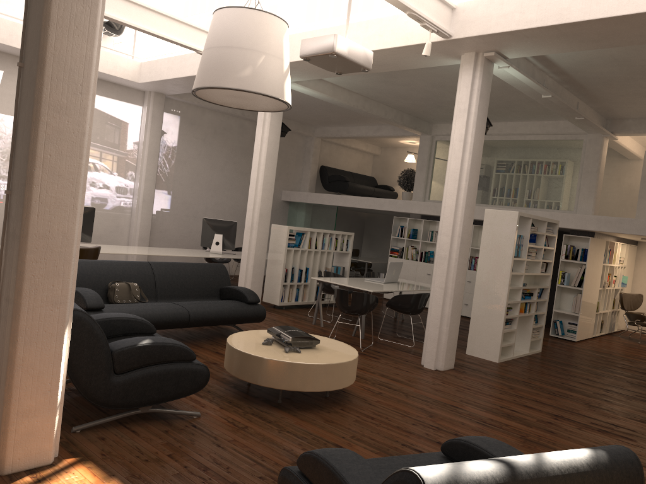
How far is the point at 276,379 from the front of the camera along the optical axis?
6094 mm

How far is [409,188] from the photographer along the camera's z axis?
1771 cm

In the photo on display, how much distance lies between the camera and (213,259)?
16.0m

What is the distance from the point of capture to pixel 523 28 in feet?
24.4

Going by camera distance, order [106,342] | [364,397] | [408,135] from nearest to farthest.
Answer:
1. [106,342]
2. [364,397]
3. [408,135]

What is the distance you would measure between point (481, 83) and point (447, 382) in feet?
15.0

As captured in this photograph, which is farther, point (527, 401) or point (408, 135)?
point (408, 135)

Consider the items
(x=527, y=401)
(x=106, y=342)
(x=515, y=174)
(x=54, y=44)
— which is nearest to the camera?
(x=54, y=44)

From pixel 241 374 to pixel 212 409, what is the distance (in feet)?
1.70

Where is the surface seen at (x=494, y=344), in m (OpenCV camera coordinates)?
(3.05, 1.83, 9.98)

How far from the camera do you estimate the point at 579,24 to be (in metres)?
7.09

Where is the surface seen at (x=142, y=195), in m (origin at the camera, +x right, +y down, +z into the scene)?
(-4.86, -1.25, 15.09)

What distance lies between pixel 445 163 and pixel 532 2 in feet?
29.7

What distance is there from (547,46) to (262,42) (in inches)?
160

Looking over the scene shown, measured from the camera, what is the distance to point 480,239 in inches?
598

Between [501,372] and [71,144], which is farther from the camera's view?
[501,372]

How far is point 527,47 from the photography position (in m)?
8.16

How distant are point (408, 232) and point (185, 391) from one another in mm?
11726

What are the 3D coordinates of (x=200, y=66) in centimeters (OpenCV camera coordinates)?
(-163, -233, 742)

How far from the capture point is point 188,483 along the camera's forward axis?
4.31 m

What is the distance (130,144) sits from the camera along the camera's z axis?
49.3 ft

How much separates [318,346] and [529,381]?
3.92 m

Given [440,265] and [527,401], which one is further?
[440,265]
